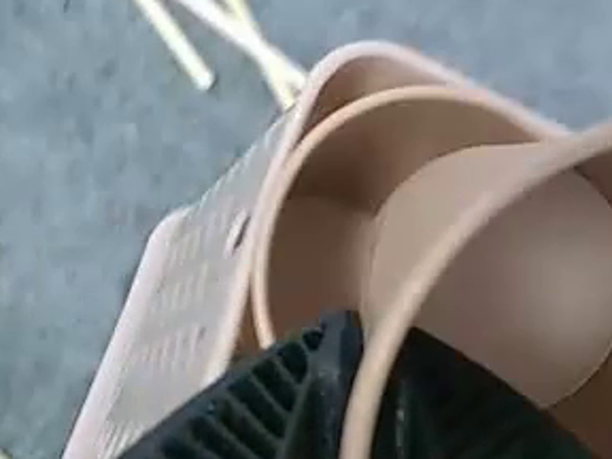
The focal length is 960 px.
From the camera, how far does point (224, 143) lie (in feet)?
1.238

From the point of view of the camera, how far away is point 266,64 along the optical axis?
0.389 metres

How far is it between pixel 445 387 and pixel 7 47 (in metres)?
0.293

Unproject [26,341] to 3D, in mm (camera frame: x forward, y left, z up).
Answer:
(341, 93, -37)

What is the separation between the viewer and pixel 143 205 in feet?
1.193

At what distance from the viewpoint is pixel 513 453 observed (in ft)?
0.339

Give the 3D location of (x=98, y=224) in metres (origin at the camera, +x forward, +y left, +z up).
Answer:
(0.358, 0.074, 0.002)

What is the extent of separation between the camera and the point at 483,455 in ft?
0.342

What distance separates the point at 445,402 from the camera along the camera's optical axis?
11.5cm

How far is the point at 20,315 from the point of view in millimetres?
343

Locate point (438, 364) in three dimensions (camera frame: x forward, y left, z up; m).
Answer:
(0.122, -0.017, -0.017)

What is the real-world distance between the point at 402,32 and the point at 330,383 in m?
0.308

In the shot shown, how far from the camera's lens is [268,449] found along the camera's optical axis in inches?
4.22

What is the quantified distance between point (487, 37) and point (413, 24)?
0.114ft

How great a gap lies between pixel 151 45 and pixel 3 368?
0.131m

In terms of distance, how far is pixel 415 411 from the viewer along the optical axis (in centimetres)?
11.5
